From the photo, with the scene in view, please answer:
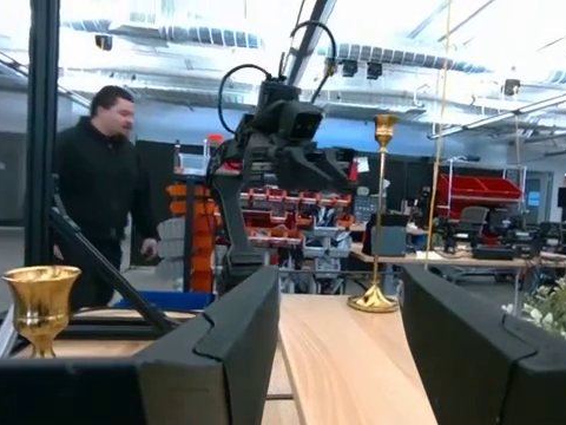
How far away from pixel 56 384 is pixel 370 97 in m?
4.66

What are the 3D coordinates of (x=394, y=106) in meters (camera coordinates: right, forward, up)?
(1.321, 4.445, 1.248)

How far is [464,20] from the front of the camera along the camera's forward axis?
3.28 metres

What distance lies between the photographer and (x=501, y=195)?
148.43 inches

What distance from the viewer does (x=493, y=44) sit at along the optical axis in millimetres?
3531

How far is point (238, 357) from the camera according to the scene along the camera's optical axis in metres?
0.06

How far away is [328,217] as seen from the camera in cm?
239.9

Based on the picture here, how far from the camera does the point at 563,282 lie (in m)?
0.35

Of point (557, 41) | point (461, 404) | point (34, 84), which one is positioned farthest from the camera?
point (557, 41)

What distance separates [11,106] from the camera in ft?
14.20

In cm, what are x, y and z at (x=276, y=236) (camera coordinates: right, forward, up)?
(-3.8, 240.5, -15.2)

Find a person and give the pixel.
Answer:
[98, 188]

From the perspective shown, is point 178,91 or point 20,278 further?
point 178,91

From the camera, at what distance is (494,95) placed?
4121mm

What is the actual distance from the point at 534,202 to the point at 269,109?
476.1 cm

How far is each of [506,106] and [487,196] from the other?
48.90 inches

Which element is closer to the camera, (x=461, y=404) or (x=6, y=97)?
(x=461, y=404)

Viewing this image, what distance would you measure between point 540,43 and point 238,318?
14.601 feet
